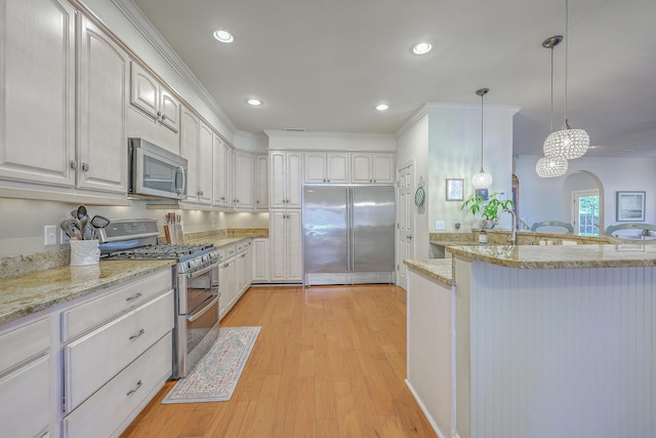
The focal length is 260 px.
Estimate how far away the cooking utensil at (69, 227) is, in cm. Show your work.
Edges: (60, 227), (81, 227)
Actual size ≈ 12.8 cm
Apparent size = 81 - 60 = 21 px
Depth = focal length * actual size / apparent size = 260 * 12.8 / 21 = 158.5 cm
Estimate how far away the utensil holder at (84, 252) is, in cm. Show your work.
Edges: (70, 252), (100, 252)
Actual size ≈ 18.2 cm
Apparent size = 100 - 70 = 30 px
Depth = focal length * actual size / apparent size = 260 * 18.2 / 30 = 157.7 cm
